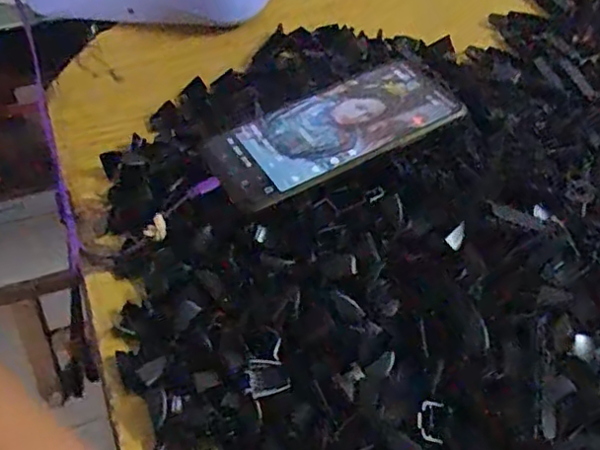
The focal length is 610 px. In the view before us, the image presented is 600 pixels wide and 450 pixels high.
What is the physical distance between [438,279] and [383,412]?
0.258 ft

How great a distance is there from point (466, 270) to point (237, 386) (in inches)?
5.47

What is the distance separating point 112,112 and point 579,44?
38.2 centimetres

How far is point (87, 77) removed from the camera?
476 millimetres

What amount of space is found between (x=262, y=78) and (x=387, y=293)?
0.215m

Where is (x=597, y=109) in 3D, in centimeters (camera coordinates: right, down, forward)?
(21.5, -8.4, 44.4)

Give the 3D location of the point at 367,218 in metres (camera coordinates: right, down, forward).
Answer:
(0.039, -0.004, 0.358)

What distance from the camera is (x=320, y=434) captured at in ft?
0.999

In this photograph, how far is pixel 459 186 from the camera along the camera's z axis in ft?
1.212

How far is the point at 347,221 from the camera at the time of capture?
35.7 centimetres

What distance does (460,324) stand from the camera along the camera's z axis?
32.0 cm

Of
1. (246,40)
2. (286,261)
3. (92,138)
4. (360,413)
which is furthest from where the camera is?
(246,40)

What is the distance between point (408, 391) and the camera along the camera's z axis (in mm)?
307

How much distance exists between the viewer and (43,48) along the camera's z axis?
564 mm

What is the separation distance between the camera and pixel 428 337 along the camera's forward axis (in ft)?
1.041

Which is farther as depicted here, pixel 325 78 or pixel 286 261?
pixel 325 78

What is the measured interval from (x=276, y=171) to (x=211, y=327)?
10.3cm

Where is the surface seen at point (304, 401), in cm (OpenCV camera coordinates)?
(0.2, 8.9, 31.1)

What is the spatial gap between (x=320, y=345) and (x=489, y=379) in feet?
0.282

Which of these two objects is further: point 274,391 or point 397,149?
point 397,149

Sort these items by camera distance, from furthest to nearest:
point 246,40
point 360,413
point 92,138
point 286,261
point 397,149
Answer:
point 246,40
point 92,138
point 397,149
point 286,261
point 360,413

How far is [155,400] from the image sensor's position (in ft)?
1.050
